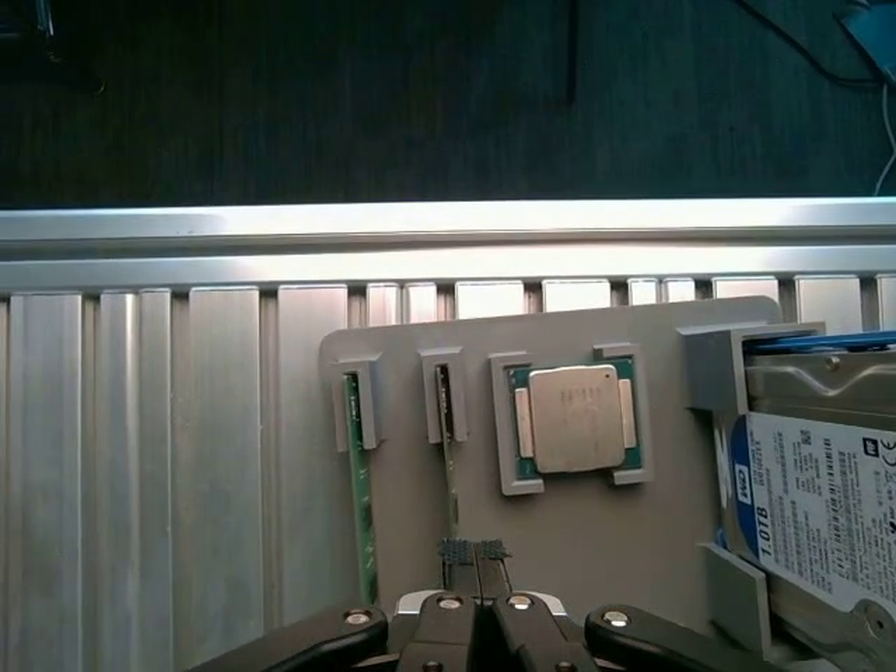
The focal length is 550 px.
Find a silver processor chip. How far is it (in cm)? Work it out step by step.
Location: (574, 399)
Edge pixels: (571, 367), (582, 471)
Apparent size = √((582 - 571)² + (471 - 367)²) = 105 px
Real size ≈ 4.3 cm
Depth = focal length × real size / apparent size = 550 × 4.3 / 105 = 22.5 cm
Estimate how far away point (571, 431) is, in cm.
22.8
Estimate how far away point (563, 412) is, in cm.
22.8
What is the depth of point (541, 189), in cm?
113.1
